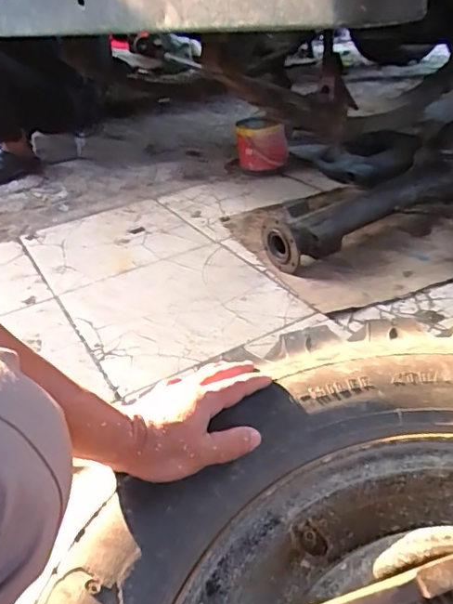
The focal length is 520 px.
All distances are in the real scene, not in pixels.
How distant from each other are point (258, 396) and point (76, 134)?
1.854 meters

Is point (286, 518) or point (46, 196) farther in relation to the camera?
point (46, 196)

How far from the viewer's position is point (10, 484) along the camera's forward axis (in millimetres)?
216

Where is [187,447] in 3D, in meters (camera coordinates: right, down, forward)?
(-0.030, 0.115, 0.414)

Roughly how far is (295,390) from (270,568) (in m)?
0.152

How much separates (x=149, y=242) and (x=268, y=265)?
33.7cm

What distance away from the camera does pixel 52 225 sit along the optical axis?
1.484 metres

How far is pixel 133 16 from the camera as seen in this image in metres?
0.925

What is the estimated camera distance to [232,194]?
1545 millimetres

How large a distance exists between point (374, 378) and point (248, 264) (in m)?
0.699

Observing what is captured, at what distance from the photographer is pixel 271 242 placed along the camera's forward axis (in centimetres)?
111.0

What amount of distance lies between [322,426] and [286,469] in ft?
0.174

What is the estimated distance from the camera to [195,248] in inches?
49.52

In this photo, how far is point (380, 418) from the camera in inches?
18.79

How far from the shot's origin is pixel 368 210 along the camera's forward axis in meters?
1.134

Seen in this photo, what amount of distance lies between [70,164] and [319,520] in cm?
177.4

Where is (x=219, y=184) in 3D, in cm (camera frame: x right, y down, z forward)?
(-2.2, -36.9, 163.4)

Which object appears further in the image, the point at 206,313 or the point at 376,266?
the point at 376,266

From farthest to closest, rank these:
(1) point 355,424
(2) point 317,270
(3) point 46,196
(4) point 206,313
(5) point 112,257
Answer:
(3) point 46,196 > (5) point 112,257 > (2) point 317,270 > (4) point 206,313 > (1) point 355,424

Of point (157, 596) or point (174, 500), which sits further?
point (174, 500)

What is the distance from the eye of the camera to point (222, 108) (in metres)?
2.623

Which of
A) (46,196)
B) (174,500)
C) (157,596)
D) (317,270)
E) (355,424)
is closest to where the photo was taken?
(157,596)

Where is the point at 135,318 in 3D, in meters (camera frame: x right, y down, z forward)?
(-0.181, 0.032, 1.037)
